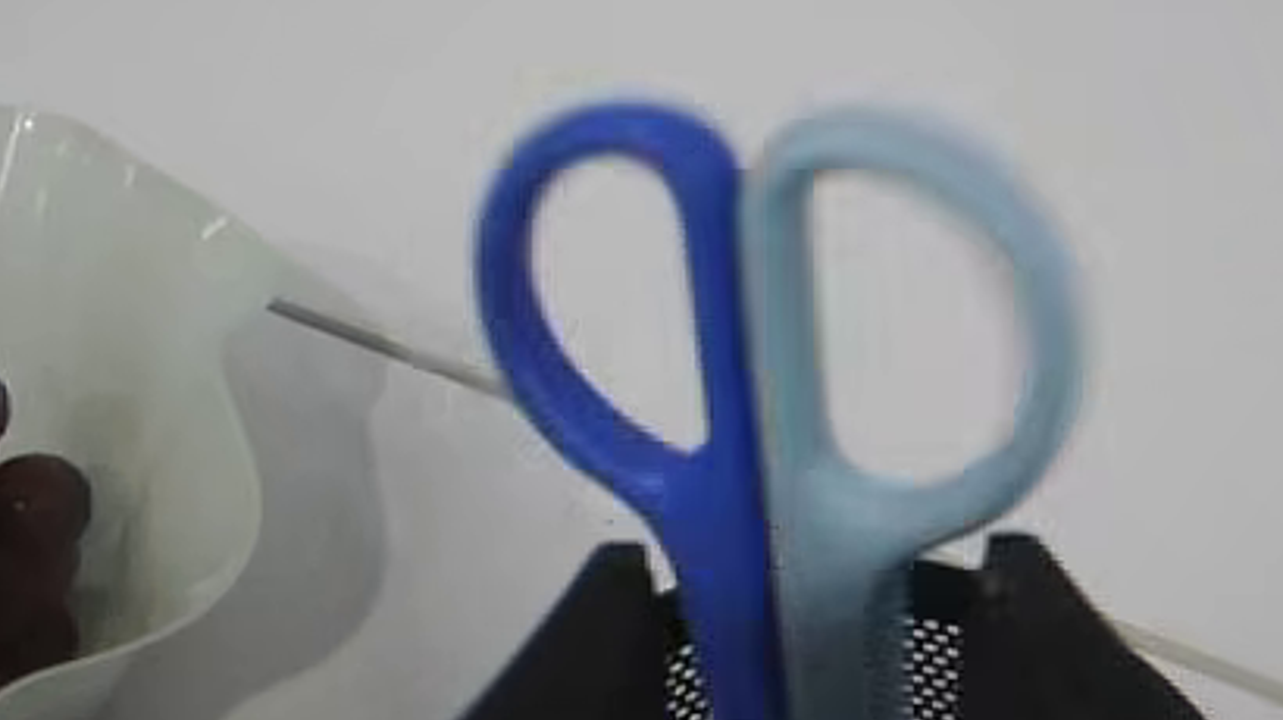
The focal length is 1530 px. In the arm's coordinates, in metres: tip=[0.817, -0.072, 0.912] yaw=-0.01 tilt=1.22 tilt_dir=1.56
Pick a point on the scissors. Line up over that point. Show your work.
Scissors: pixel (768, 383)
Where the gripper would land: (805, 583)
Error right in the picture ≈ -0.002 m
Error up in the picture ≈ 0.002 m
Picture right, in the arm's axes = (cos(yaw), sin(yaw)) = (cos(-0.01), sin(-0.01)) = (1.000, -0.010)
Picture up, in the arm's axes = (-sin(yaw), cos(yaw)) = (0.010, 1.000)
Move = error right × picture right + error up × picture up = -0.002 × (1.000, -0.010) + 0.002 × (0.010, 1.000) = (-0.002, 0.002) m
Goal = tip + move = (0.817, -0.072) + (-0.002, 0.002) = (0.815, -0.070) m
Distance to move = √((-0.002)² + 0.002²) = 0.003 m
Lined up to begin with (within 0.02 m)? 0.003 < 0.02, so yes
